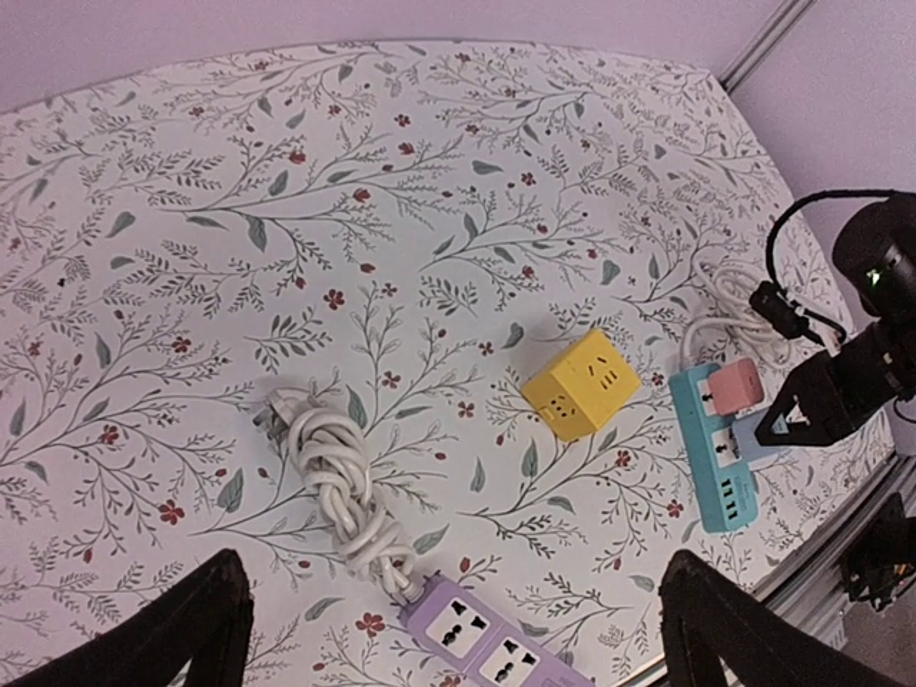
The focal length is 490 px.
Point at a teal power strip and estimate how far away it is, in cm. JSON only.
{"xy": [723, 483], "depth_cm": 38.2}
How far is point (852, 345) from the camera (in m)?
0.279
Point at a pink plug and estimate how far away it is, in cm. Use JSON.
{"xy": [736, 387], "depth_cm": 38.1}
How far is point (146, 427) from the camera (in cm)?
30.9
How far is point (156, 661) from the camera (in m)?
0.056
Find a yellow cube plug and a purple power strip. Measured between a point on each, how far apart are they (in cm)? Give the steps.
Yellow cube plug: pixel (587, 382), depth: about 34.5 cm
Purple power strip: pixel (460, 629), depth: about 29.0 cm
Difference across the image: about 18.8 cm
Depth difference = 34.5 - 29.0 = 5.5 cm
Total distance = sqrt(difference across the image^2 + depth difference^2) = sqrt(18.8^2 + 5.5^2) = 19.6 cm
